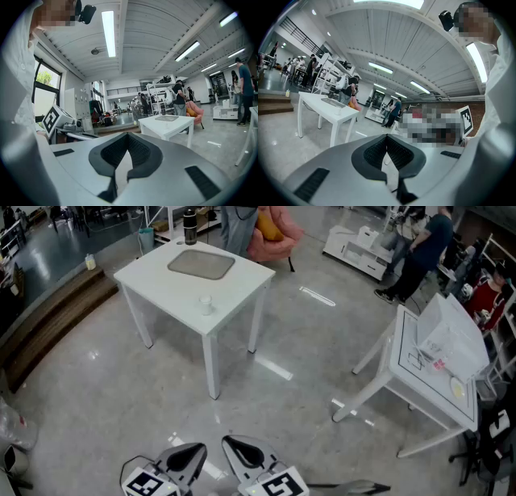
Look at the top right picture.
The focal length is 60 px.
Prompt: the cup at (338, 111) vs pixel (386, 59), which is further away
[A] the cup at (338, 111) [B] pixel (386, 59)
Response: B

Prompt: Is pixel (408, 99) more than 40 ft from where the picture was taken?
[A] No [B] Yes
Response: A

Prompt: I want to know how far pixel (371, 52) is from the camera.
[A] 23 ft [B] 13 ft [C] 4 ft [D] 7 ft
Response: D

Prompt: Depth of pixel (333, 99) from the viewer?
[A] 3 ft [B] 2 ft
Response: A

Prompt: Find the distance between pixel (426, 85) and the camera.
[A] 50 ft [B] 10 ft [C] 29 ft [D] 17 ft
Response: B

Prompt: From the cup at (338, 111), how far is pixel (371, 52)?
[A] 5 ft [B] 9 ft [C] 3 ft [D] 2 ft
Response: B

Prompt: Pixel (341, 132) — depth?
[A] 1 ft [B] 4 ft [C] 8 ft [D] 2 ft
Response: B

Prompt: Depth reading at pixel (357, 133)?
[A] 19 ft [B] 5 ft [C] 10 ft [D] 36 ft
Response: B

